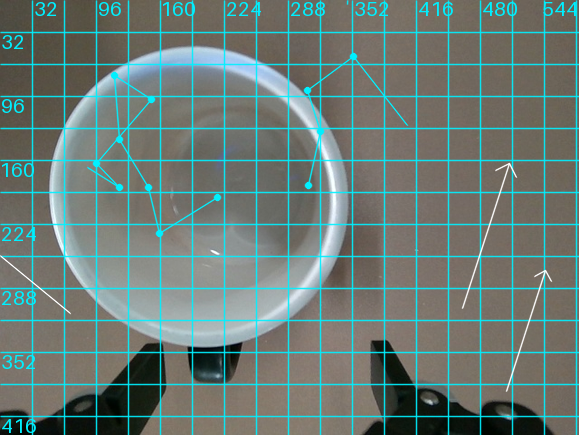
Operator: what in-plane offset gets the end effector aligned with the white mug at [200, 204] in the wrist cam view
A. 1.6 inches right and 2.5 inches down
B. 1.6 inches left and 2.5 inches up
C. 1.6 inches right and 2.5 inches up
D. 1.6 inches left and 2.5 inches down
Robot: B
